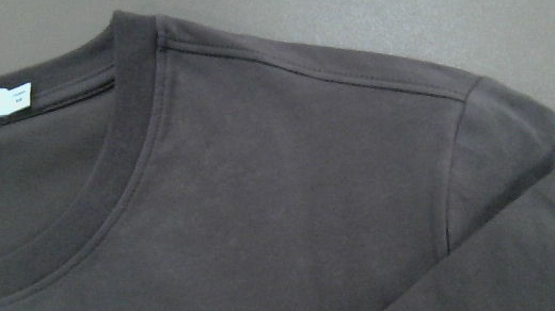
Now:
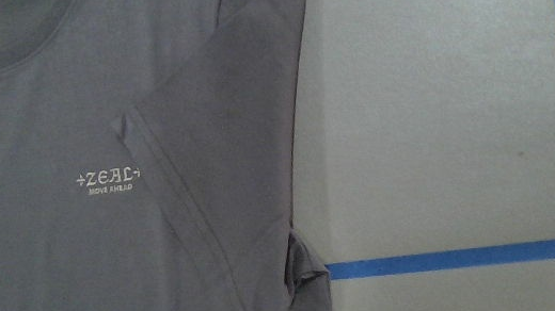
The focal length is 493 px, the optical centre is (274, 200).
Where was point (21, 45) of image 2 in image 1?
[24, 257]
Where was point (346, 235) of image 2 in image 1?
out of view
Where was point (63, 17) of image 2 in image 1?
[112, 208]
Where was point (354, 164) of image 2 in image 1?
out of view
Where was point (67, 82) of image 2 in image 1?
out of view
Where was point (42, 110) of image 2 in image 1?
out of view
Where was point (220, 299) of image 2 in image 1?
out of view
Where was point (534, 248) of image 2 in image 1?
out of view
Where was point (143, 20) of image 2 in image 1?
[281, 222]
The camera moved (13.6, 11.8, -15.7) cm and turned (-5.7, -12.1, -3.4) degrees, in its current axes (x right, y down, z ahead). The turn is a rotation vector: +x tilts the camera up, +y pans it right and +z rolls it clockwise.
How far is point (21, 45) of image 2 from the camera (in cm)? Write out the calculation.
Match in image 1: (24, 257)
Lens distortion: small
Corrected for the turn = (24, 257) rotated by (5.7, 12.1, 3.4) degrees = (143, 194)
Parallax in y = 194 - 45 = 149 px
Pixels from centre = 194 - 200 = -6 px
Depth = (focal length * move down - pixels from centre * move ahead) / parallax = (493 * 11.8 - (-6) * (-15.7)) / 149 = (5817.4 - 94.2) / 149 = 5723.2 / 149 = 38.4 cm
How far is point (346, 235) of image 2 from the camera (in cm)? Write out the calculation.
Match in image 1: out of view, so can't triangulate
Estimated depth ≈ 28.8 cm
